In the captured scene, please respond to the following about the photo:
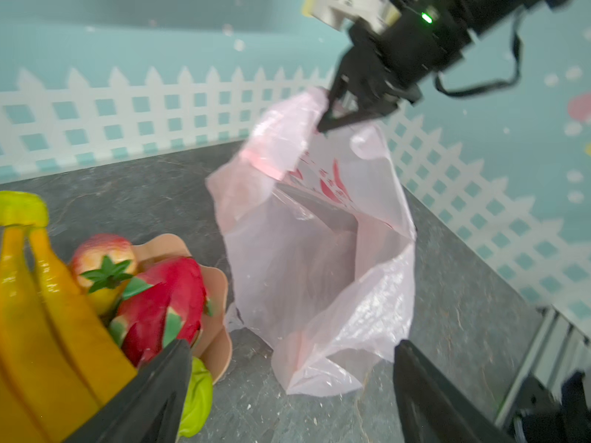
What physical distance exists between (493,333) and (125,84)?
2.713ft

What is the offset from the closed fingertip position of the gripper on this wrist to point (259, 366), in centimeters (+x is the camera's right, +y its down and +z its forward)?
(-4.7, 14.1, 25.5)

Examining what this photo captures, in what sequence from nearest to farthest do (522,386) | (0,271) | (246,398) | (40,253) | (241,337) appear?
(0,271) → (40,253) → (246,398) → (241,337) → (522,386)

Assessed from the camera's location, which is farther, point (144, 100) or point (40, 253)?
point (144, 100)

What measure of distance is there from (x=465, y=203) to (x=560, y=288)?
0.24m

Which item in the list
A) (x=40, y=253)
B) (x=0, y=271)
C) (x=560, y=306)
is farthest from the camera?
(x=560, y=306)

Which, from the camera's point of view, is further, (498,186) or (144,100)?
(498,186)

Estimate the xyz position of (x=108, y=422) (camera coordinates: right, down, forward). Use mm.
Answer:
(-44, 44, 58)

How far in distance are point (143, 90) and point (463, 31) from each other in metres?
0.52

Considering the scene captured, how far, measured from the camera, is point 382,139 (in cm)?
25.4

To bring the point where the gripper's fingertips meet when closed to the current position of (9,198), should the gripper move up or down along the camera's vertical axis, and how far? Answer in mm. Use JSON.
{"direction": "up", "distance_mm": 66}

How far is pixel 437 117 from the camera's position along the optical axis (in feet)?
2.10

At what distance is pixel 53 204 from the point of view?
407 millimetres

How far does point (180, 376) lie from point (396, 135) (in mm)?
790

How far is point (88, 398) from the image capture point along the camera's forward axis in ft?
0.61

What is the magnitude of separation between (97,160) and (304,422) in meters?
0.59

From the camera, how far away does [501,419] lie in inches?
15.69

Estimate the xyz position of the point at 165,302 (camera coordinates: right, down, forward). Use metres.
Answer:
(-0.141, 0.082, 0.266)

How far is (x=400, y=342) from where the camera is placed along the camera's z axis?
9.2cm

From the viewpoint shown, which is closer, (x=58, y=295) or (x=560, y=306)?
(x=58, y=295)

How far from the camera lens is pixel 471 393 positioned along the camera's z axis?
0.41 m

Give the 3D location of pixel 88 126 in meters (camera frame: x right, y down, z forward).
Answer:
(-0.397, -0.171, 0.458)

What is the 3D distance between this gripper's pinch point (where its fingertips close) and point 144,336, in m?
0.23

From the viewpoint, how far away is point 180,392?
0.09 meters

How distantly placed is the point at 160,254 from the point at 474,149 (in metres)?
0.70

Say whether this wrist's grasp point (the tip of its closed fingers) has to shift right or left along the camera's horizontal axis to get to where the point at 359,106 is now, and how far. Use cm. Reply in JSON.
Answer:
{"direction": "right", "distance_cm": 6.5}

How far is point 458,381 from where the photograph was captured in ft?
1.36
